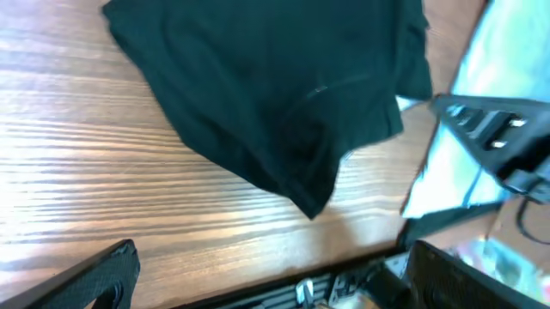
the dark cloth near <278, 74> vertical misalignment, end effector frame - Up: 2 centimeters
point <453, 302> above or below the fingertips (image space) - Below
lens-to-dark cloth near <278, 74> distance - 28 centimeters
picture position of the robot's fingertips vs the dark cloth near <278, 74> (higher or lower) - Lower
